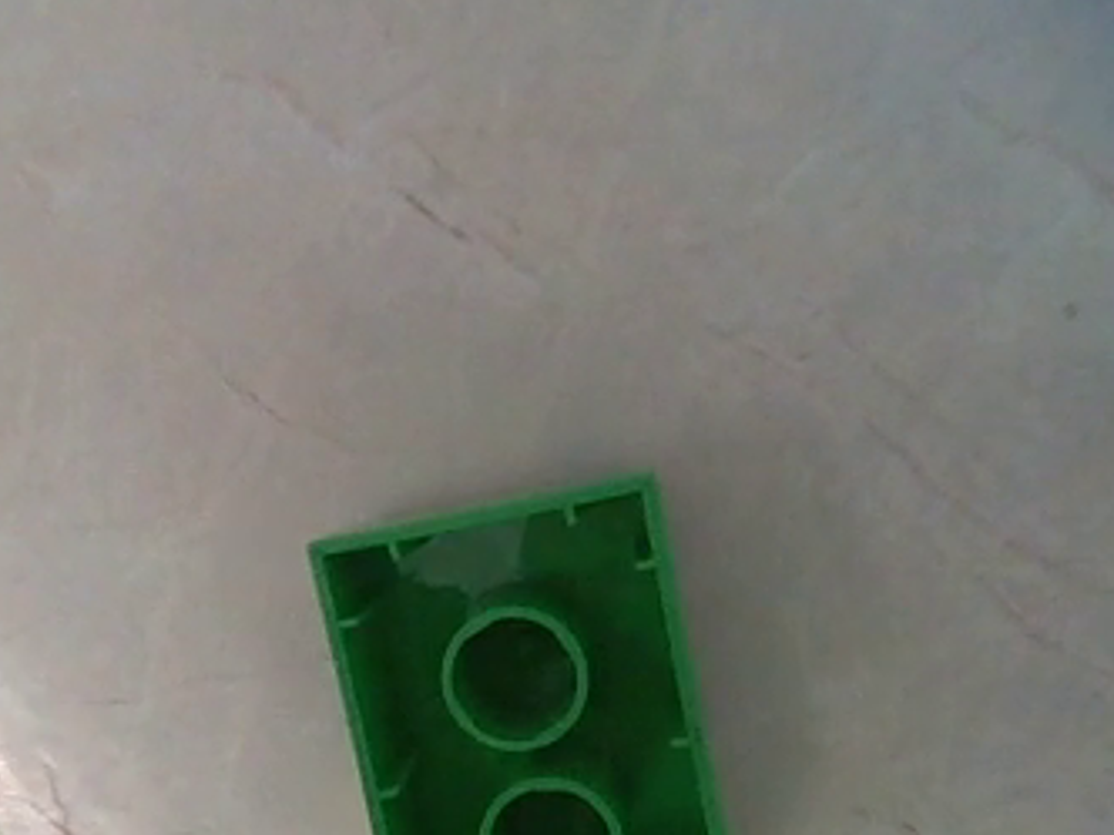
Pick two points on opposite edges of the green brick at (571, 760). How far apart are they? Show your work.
Real size ≈ 3.3 cm
Edge pixels: (365, 803), (701, 734)
Apparent size = √((701 − 365)² + (803 − 734)²) = 343 px
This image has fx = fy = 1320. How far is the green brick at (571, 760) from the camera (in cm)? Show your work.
Distance = focal length × real size ÷ apparent size = 1320 × 3.3 ÷ 343 = 12.7 cm
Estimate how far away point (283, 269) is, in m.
0.141
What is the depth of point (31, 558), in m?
0.148
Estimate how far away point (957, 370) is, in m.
0.132
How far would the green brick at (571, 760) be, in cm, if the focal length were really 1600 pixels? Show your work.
Distance = focal length × real size ÷ apparent size = 1600 × 3.3 ÷ 343 = 15.4 cm
